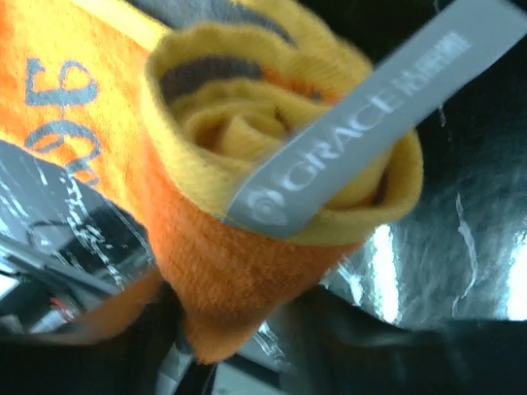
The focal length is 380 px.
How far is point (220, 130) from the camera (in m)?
0.078
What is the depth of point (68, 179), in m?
0.261
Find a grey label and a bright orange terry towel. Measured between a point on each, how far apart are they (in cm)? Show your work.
Grey label: pixel (480, 26), depth ≈ 6.6 cm
Bright orange terry towel: pixel (163, 129), depth ≈ 7.4 cm
Offset across the image ≈ 5.9 cm
Depth offset = 7.4 − 6.6 = 0.8 cm
Distance = √(offset across the image² + depth offset²) = √(5.9² + 0.8²) = 6.0 cm
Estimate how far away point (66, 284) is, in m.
0.465
